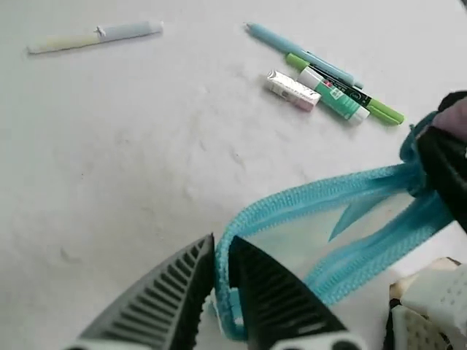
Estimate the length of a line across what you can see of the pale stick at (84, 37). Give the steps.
Real size ~ 13.8 cm
Edges: (27, 48), (161, 24)
Size in pixels = sqrt((161 - 27)**2 + (48 - 24)**2) = 136 px
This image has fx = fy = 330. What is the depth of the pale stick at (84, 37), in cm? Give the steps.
Depth = focal length * real size / size in pixels = 330 * 13.8 / 136 = 33.5 cm
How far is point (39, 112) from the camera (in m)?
0.321
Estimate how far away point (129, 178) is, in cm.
31.1
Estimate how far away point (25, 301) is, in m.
0.285
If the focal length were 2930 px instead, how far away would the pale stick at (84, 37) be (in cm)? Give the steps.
Depth = focal length * real size / size in pixels = 2930 * 13.8 / 136 = 297.3 cm
